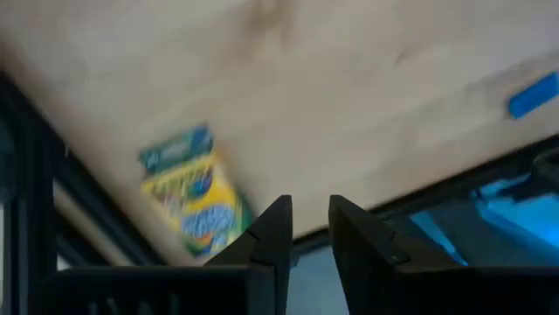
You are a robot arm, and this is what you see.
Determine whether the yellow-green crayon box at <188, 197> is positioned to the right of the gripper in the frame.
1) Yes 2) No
2
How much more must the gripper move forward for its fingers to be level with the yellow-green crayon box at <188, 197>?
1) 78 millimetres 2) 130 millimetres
2
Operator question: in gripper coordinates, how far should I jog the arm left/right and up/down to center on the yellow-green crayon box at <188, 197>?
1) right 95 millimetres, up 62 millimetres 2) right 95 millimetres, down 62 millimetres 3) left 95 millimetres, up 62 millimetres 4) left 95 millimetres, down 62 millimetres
4
